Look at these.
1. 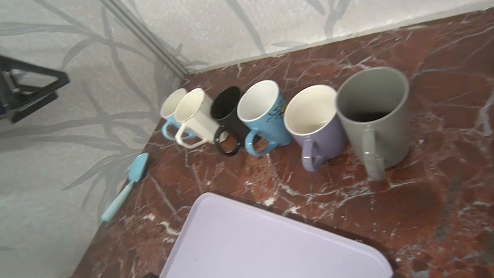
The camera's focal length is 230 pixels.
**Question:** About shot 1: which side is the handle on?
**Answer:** left

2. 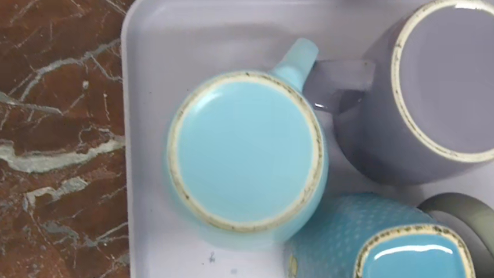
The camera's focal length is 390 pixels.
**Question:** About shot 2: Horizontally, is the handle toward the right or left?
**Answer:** right

